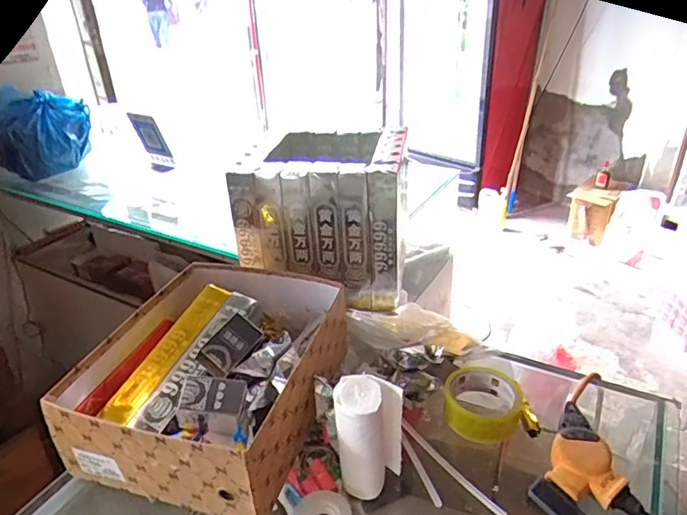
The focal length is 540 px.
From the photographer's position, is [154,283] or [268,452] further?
[154,283]

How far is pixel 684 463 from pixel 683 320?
0.529m

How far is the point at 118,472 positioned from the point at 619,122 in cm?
213.3

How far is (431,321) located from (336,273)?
0.159 meters

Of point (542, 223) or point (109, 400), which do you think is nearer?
point (109, 400)

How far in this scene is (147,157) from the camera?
1415 mm

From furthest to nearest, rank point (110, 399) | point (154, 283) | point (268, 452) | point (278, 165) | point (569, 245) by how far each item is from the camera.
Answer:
point (569, 245), point (154, 283), point (278, 165), point (110, 399), point (268, 452)

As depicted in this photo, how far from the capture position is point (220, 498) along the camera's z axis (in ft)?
1.728

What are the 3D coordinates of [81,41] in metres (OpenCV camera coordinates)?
(-0.816, -0.674, 1.675)

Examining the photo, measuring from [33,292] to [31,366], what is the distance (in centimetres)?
23.0

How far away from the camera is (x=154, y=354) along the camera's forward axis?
0.631m

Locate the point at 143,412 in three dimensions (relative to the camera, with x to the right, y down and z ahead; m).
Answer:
(-0.217, 0.168, 0.584)

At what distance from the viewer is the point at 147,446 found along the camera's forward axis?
1.695ft

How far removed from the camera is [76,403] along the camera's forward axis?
59.4 centimetres

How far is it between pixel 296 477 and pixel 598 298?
1.705m

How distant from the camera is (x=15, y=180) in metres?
1.323

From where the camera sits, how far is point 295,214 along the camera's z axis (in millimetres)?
773

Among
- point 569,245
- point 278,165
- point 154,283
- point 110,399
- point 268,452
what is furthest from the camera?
point 569,245

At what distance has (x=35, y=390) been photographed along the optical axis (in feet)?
5.176

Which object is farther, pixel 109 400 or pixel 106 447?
pixel 109 400

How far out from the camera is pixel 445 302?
1.459m

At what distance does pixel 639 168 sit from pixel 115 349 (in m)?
2.347

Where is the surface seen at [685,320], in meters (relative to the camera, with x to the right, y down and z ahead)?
(1.165, 0.214, 1.828)
